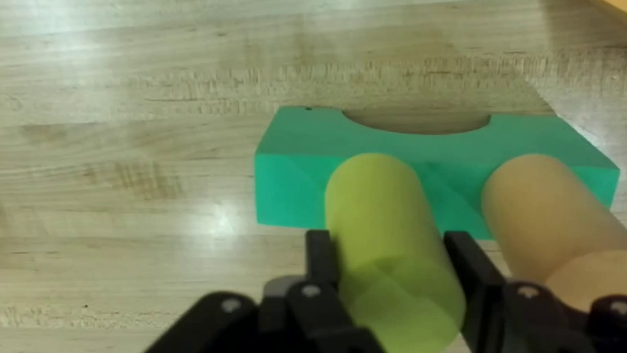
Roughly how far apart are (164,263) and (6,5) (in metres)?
0.178

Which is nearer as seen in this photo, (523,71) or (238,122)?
(523,71)

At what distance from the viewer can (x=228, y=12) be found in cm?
28.1

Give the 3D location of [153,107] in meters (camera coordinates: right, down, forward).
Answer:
(-0.093, -0.040, 0.305)

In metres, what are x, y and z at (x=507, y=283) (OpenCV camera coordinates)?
(0.048, 0.027, 0.131)

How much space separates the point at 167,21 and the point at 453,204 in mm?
178

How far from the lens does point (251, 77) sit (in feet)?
0.961

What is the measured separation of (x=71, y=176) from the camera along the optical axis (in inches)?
12.97

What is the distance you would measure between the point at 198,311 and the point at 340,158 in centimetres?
12.4

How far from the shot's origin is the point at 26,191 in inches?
13.26

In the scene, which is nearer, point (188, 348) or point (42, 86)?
point (188, 348)

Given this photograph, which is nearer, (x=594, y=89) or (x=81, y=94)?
(x=594, y=89)

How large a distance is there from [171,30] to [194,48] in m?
0.016

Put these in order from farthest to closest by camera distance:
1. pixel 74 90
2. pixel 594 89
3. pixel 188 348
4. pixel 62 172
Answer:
pixel 62 172 → pixel 74 90 → pixel 594 89 → pixel 188 348

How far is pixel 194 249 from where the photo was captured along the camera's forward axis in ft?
1.119

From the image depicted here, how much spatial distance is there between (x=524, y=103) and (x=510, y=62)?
0.077ft

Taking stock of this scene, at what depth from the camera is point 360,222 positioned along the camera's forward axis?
0.517 ft

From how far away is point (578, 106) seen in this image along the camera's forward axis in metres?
0.281

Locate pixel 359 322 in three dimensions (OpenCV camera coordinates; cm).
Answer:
(1.3, 4.0, 14.3)

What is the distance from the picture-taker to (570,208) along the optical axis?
0.172m

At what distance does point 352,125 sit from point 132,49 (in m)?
0.131

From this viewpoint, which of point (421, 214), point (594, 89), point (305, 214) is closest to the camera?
point (421, 214)

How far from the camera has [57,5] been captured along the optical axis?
288mm
